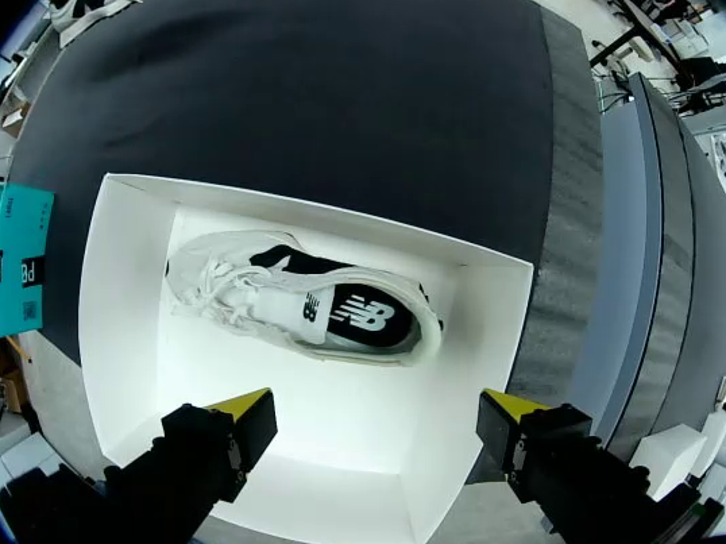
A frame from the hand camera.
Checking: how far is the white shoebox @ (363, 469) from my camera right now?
0.33 metres
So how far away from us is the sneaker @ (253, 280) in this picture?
0.22 metres
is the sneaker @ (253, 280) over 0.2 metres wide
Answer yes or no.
No
